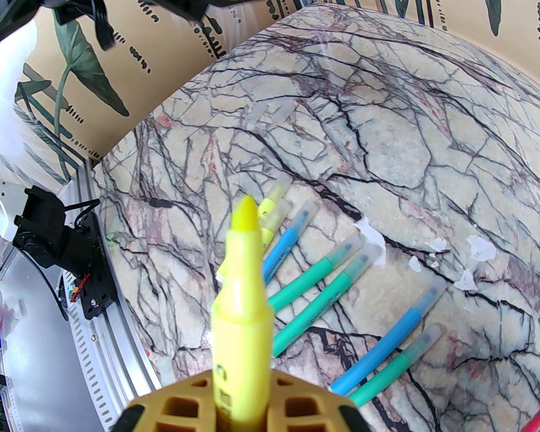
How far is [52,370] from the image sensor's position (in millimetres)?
333

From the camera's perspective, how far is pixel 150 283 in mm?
328

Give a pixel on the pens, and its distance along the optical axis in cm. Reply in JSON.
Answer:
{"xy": [314, 276], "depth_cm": 24.0}

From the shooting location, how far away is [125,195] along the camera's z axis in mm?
439

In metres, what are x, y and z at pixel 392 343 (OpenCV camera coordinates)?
(0.117, 0.098, 0.182)

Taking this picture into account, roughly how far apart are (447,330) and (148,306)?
0.315 metres

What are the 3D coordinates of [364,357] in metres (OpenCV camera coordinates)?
(0.096, 0.110, 0.189)

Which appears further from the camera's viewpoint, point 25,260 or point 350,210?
point 25,260

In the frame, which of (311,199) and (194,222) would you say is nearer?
(311,199)

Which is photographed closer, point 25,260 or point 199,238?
point 199,238

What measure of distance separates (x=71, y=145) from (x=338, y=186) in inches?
23.27

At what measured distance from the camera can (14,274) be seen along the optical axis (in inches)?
21.57

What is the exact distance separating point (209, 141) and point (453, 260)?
352 millimetres

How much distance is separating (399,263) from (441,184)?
9.7 cm

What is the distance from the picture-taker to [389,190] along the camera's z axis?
0.255 metres

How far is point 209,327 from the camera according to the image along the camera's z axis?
26.8 cm

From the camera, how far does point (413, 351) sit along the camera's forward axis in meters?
0.169

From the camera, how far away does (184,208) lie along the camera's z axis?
362mm
